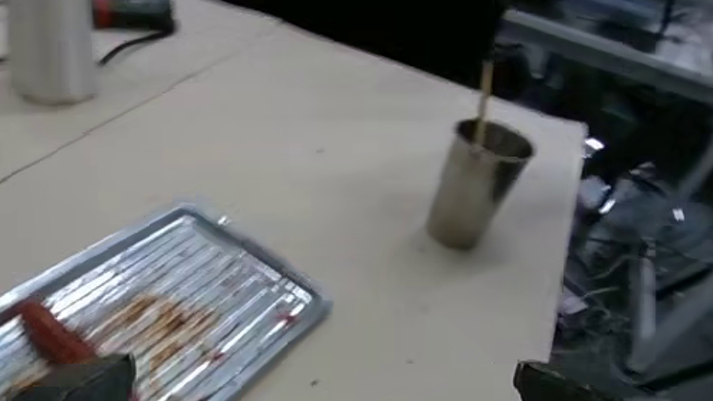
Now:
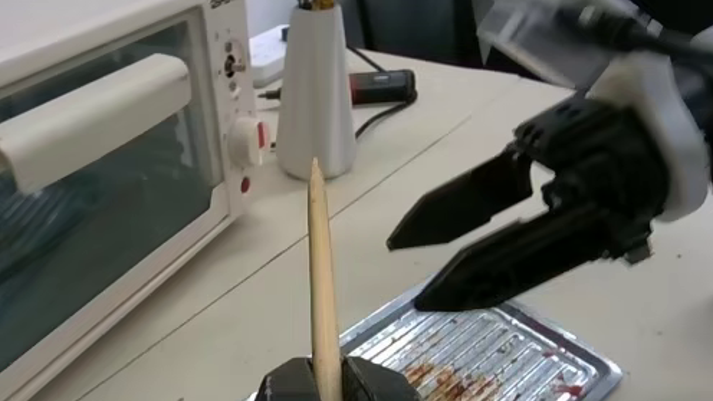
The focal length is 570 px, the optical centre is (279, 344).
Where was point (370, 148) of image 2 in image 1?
[119, 76]
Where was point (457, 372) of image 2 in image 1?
[180, 304]
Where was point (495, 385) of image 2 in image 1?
[215, 316]
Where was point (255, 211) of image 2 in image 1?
out of view
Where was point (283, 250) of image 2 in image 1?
[6, 177]
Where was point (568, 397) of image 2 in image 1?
[282, 325]
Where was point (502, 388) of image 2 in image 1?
[222, 318]
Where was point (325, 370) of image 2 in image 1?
moved
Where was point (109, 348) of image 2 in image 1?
out of view
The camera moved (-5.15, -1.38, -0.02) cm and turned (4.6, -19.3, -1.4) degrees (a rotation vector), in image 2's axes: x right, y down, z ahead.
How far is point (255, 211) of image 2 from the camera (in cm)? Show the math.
Same point in image 1: out of view, so can't triangulate
Depth ≈ 51.0 cm
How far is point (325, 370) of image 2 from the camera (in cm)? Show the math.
Same point in image 1: it moved, so can't triangulate
Depth ≈ 9.7 cm
